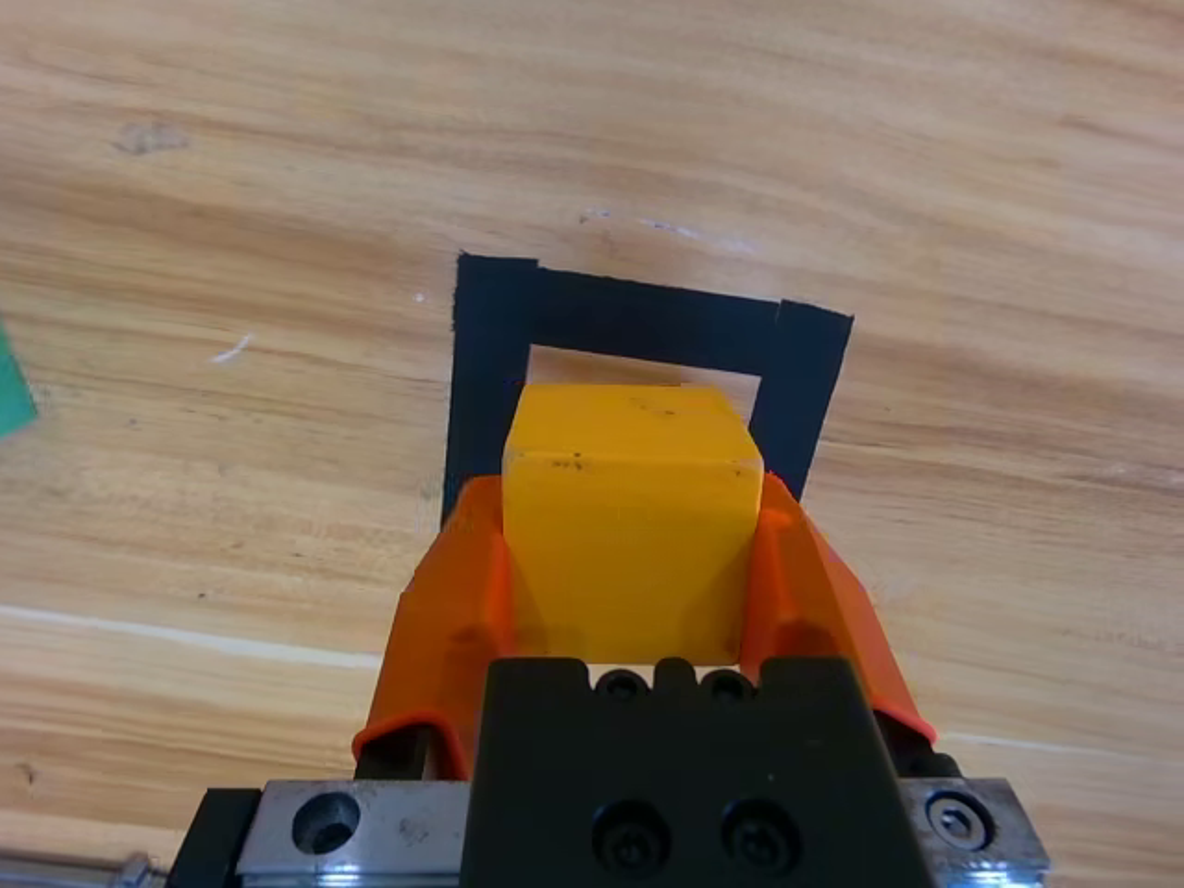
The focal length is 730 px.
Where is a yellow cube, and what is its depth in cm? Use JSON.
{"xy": [631, 481], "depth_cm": 11.3}
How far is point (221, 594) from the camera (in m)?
0.224
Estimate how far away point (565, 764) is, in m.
0.069
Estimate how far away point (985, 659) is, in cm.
22.9
